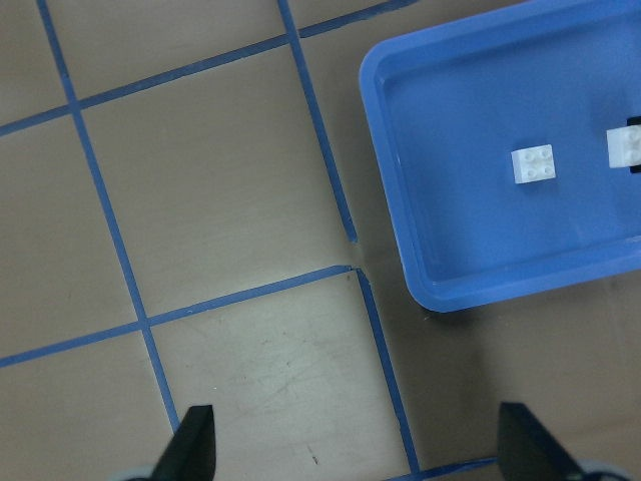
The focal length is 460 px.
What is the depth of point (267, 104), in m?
0.474
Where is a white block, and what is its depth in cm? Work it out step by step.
Location: (533, 162)
Endpoints: (530, 147), (536, 181)
Apparent span = sqrt((536 - 530)^2 + (181 - 147)^2) = 35 px
True span: about 3.3 cm
Depth = focal length * true span / apparent span = 460 * 3.3 / 35 = 43.4 cm
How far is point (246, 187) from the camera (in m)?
0.481
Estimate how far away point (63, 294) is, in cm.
49.9
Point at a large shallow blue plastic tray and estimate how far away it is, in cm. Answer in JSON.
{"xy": [471, 90], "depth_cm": 46.3}
